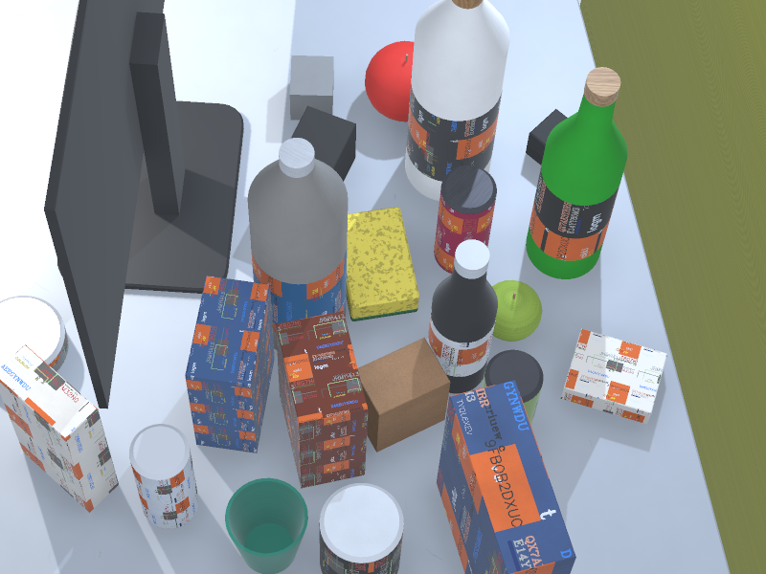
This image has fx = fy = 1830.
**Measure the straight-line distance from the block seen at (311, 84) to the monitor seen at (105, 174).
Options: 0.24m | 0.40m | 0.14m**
0.40m

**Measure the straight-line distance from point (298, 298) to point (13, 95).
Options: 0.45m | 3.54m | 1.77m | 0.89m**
0.45m

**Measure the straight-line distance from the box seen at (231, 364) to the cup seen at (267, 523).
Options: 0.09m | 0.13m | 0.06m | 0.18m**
0.18m

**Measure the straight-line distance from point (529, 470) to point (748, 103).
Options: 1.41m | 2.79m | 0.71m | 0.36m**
0.71m

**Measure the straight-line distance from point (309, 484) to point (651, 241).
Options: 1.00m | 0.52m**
1.00m

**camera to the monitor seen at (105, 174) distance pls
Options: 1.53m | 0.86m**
1.53m

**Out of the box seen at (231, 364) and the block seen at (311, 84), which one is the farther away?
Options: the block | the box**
the block

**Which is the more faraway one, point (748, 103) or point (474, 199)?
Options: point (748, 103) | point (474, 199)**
point (748, 103)

